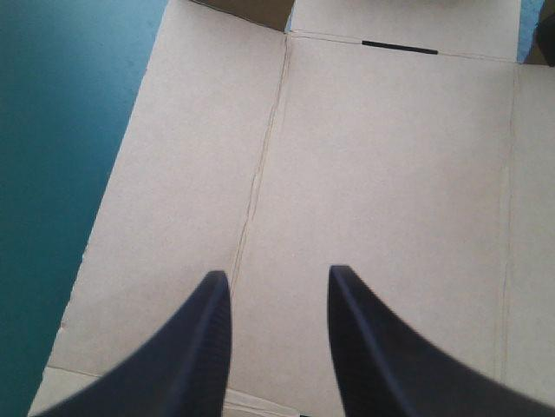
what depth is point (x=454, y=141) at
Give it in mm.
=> 312
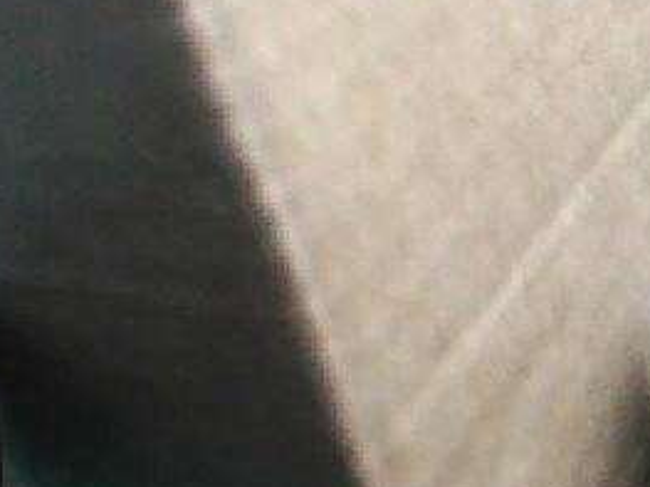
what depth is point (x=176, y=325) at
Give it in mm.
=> 97
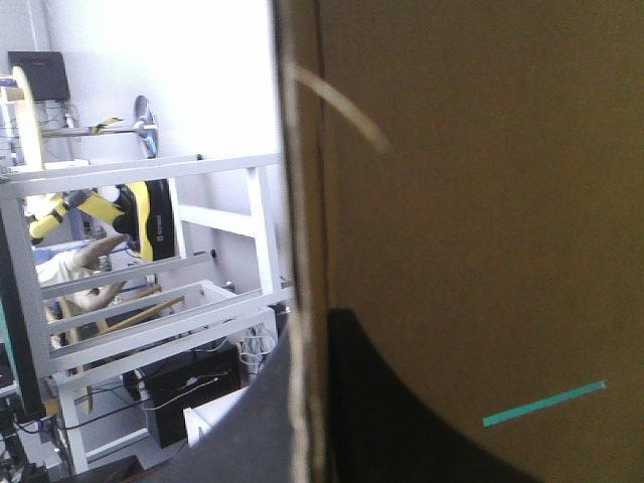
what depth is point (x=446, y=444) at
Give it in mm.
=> 66
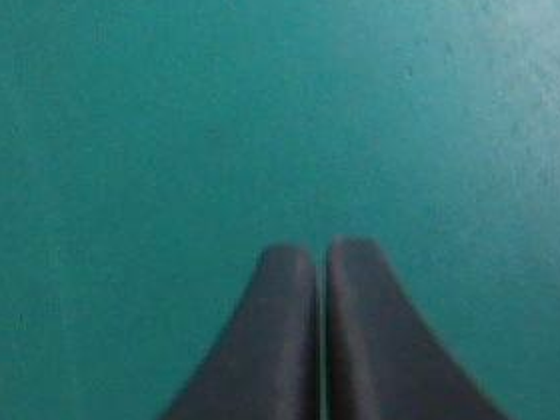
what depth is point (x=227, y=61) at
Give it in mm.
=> 388
